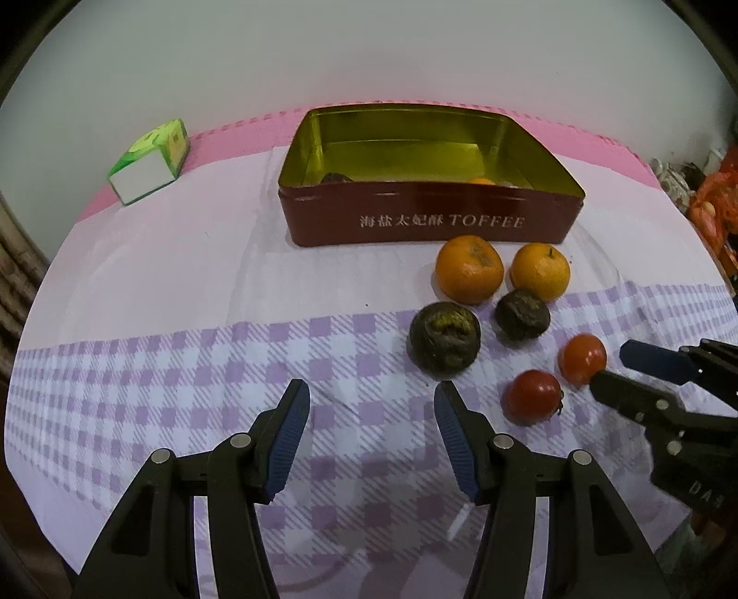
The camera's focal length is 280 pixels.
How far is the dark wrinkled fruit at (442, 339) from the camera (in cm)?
14.8
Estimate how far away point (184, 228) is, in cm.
22.4
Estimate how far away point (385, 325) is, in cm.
16.6
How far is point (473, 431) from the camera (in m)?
0.085
